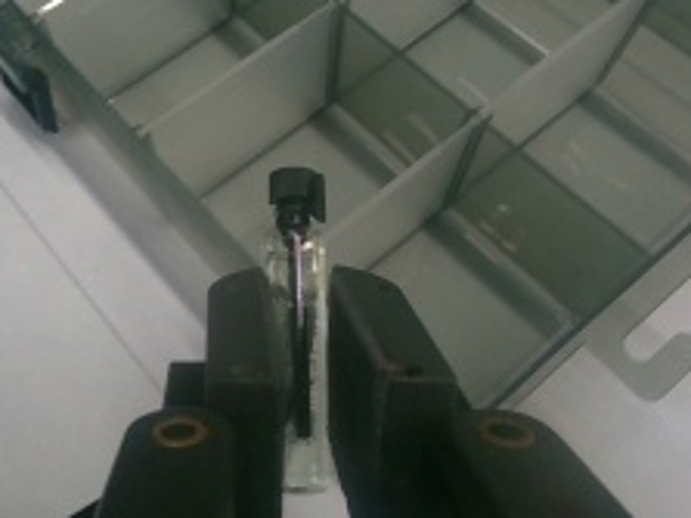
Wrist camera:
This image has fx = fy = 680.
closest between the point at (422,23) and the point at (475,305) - the point at (475,305)
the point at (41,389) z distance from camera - 17 cm
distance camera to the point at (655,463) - 17 cm
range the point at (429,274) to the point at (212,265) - 6 cm
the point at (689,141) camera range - 21 cm
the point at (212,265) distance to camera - 18 cm
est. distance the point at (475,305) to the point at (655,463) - 6 cm
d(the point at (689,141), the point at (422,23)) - 8 cm
